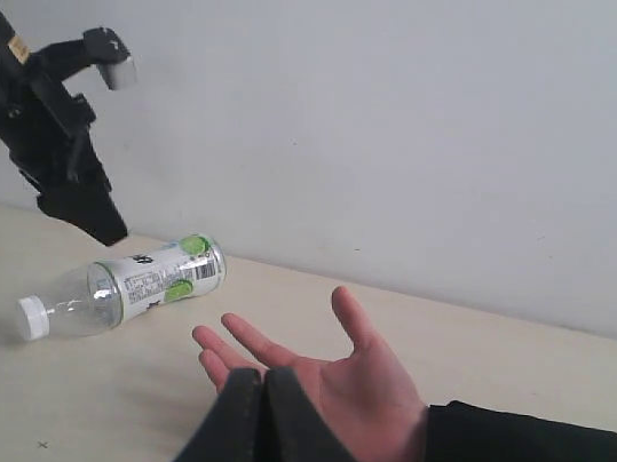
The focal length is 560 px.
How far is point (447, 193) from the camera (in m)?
0.659
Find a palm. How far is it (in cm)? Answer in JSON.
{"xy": [364, 393], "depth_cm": 35.3}
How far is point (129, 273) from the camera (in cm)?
57.3
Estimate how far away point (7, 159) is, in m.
0.853
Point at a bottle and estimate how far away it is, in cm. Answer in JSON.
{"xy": [94, 297], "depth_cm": 57.0}
